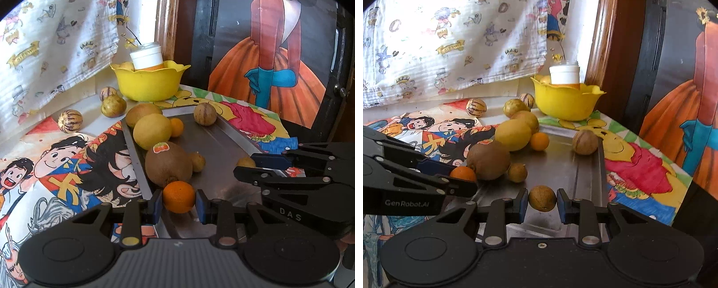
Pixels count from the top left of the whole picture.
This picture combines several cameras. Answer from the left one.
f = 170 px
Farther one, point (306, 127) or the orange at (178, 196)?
point (306, 127)
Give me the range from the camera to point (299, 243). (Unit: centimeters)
4.6
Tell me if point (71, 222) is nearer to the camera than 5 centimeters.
No.
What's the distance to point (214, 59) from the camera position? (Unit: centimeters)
64.5
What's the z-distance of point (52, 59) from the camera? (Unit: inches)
8.6
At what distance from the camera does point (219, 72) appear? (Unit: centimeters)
67.5
